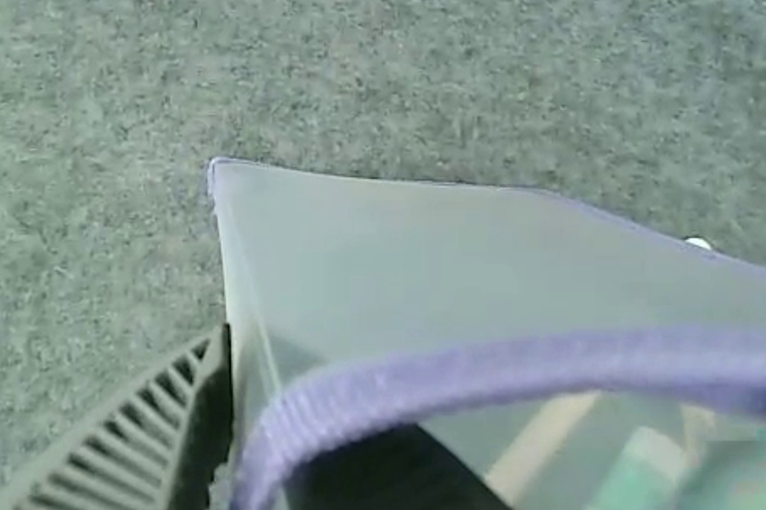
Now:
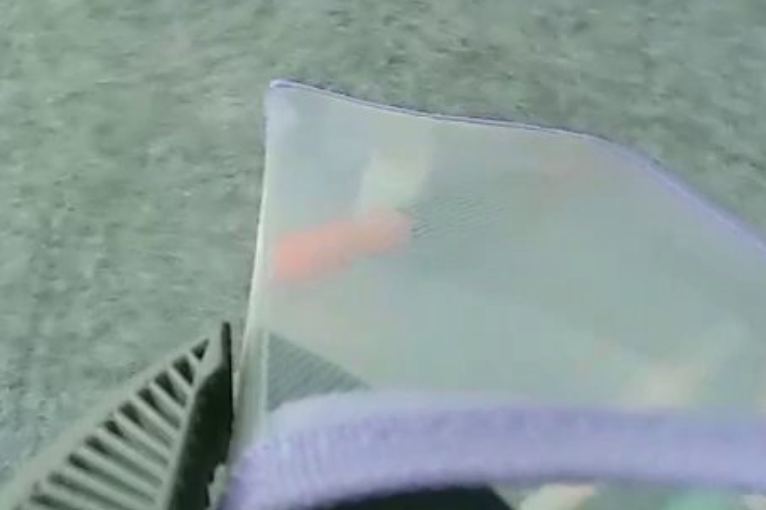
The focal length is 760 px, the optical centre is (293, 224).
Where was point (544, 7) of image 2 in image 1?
[433, 41]
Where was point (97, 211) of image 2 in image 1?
[23, 286]
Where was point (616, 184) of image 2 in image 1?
[517, 197]
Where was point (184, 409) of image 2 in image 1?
on the gripper
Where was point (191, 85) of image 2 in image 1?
[106, 153]
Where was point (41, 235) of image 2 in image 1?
out of view
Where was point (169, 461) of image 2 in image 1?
on the gripper
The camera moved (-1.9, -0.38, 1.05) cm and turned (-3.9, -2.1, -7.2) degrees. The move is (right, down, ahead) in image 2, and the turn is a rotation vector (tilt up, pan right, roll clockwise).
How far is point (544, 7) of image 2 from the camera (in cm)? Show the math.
Match in image 1: (433, 41)
Lens distortion: small
Without the rotation = (433, 41) rotated by (3.9, 2.1, 7.2) degrees = (491, 5)
Parallax in x = 491 - 544 = -53 px
Pixels from centre = 491 - 293 = 198 px
Depth = (focal length × move right - pixels from centre × move ahead) / parallax = (760 × (-1.9) - 198 × 1.05) / (-53) = (-1444 - 207.9) / (-53) = -1651.9 / (-53) = 31.2 cm
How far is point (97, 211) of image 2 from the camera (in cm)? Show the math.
Match in image 1: (23, 286)
Lens distortion: small
Without the rotation = (23, 286) rotated by (3.9, 2.1, 7.2) degrees = (52, 202)
Parallax in x = 52 - 97 = -45 px
Pixels from centre = 52 - 293 = -241 px
Depth = (focal length × move right - pixels from centre × move ahead) / parallax = (760 × (-1.9) - (-241) × 1.05) / (-45) = (-1444 - (-253.05)) / (-45) = -1190.95 / (-45) = 26.5 cm
